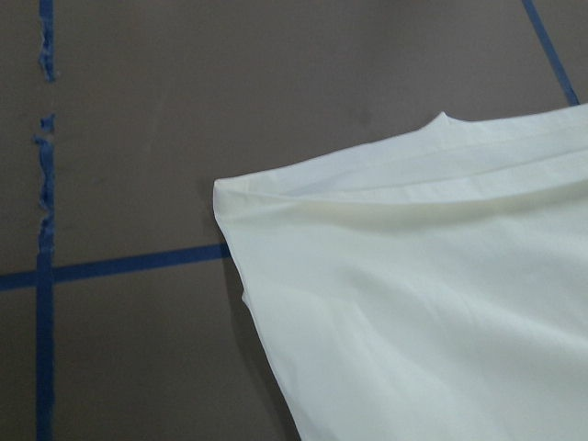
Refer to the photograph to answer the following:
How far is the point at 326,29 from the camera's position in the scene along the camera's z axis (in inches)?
13.39

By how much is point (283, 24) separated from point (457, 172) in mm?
177

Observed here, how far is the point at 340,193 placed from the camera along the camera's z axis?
11.41 inches

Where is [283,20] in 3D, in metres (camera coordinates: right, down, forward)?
(-0.009, -0.161, 0.340)

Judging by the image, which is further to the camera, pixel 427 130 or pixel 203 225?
pixel 427 130

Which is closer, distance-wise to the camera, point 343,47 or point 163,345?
point 163,345

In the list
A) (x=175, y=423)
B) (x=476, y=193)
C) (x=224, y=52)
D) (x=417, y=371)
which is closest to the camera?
(x=175, y=423)

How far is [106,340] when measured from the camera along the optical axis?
0.816ft

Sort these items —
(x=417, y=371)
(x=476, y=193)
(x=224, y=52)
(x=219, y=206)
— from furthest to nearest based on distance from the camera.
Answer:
(x=224, y=52) → (x=476, y=193) → (x=219, y=206) → (x=417, y=371)

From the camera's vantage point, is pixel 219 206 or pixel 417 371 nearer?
pixel 417 371

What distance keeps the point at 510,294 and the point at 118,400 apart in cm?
24.8

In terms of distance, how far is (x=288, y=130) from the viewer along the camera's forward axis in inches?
12.07

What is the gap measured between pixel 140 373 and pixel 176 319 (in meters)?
0.036

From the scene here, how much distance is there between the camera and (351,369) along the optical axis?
9.93 inches

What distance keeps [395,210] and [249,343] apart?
0.129 metres

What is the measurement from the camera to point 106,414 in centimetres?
23.6

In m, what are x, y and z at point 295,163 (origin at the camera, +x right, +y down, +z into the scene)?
(0.001, -0.041, 0.298)

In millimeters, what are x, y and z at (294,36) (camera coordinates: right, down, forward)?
(0, -147, 335)

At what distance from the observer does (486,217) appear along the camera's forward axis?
0.294 m

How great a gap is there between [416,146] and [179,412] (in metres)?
0.234

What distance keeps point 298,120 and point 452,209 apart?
125 mm

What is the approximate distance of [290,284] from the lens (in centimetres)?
26.9

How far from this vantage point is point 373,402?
24.8cm
